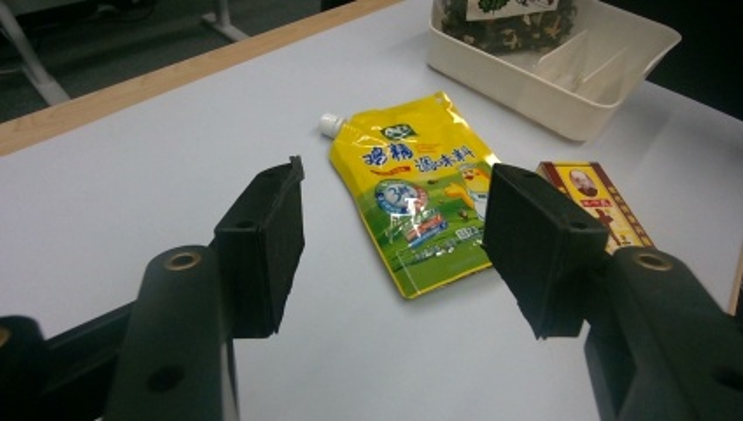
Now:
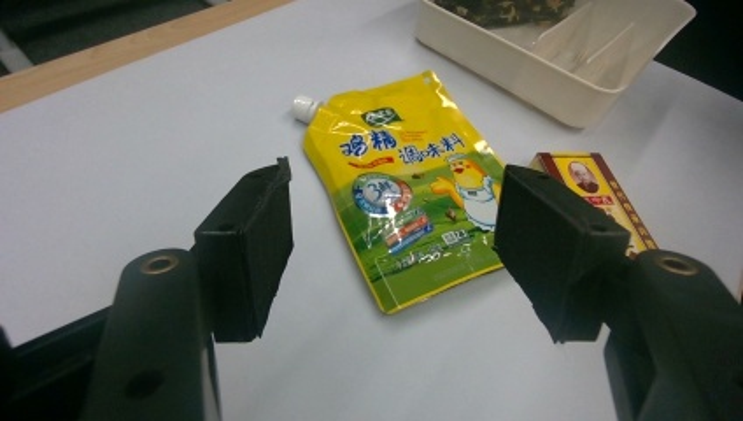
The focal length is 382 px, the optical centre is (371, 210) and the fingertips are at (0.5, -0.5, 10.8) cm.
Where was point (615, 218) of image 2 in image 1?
[613, 218]
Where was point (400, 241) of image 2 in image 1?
[418, 236]
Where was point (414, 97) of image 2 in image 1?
[427, 115]
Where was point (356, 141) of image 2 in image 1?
[377, 152]
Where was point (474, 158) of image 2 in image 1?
[482, 167]
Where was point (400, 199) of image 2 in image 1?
[418, 201]
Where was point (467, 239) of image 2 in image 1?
[478, 235]
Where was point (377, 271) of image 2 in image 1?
[398, 262]
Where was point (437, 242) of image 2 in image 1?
[451, 237]
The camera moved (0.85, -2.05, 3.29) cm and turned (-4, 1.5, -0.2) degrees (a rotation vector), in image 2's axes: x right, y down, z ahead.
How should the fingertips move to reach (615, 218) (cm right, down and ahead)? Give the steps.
In image 1: (613, 218)
Lens distortion: small
With the camera's turn undone = (613, 218) rotated by (4, -1.5, 0.2) degrees = (599, 192)
Shift in y = 192 - 218 = -26 px
Pixels from centre = 192 - 210 = -18 px
Depth = (focal length · move down - pixels from centre · move ahead) / shift = (382 · (-2.05) - (-18) · 3.29) / (-26) = (-783.1 - (-59.22)) / (-26) = -723.88 / (-26) = 27.8 cm
Right of the camera ≈ 18.0 cm
Down from the camera ≈ 0.5 cm
Offset = (right, down, depth) - fingertips = (18.0, 0.5, 27.8) - (0.5, -0.5, 10.8) = (17.5, 1.0, 17.0) cm
Between the fingers? no
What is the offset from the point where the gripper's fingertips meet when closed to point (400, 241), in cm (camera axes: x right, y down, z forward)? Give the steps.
In image 1: (418, 236)
Lens distortion: small
With the camera's turn undone = (418, 236) rotated by (4, -1.5, 0.2) degrees = (408, 209)
Shift in y = 209 - 241 = -32 px
Pixels from centre = 209 - 210 = -1 px
Depth = (focal length · move down - pixels from centre · move ahead) / shift = (382 · (-2.05) - (-1) · 3.29) / (-32) = (-783.1 - (-3.29)) / (-32) = -779.81 / (-32) = 24.4 cm
Right of the camera = (x - centre x) · depth / focal length = (400 - 371) · 24.4 / 382 = 1.9 cm
Down from the camera = (y - centre y) · depth / focal length = (241 - 210) · 24.4 / 382 = 2.0 cm
Offset = (right, down, depth) - fingertips = (1.9, 2.0, 24.4) - (0.5, -0.5, 10.8) = (1.4, 2.5, 13.6) cm
Between the fingers? no
